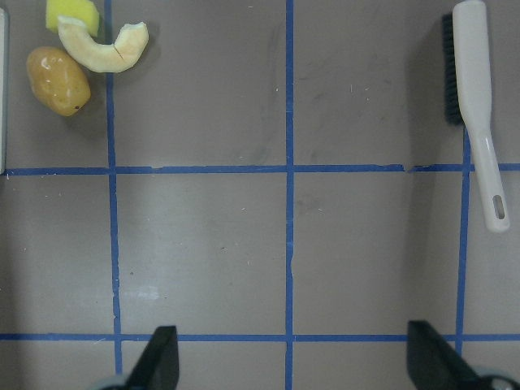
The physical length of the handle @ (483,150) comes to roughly 0.12 meters.
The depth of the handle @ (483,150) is 0.44 meters.
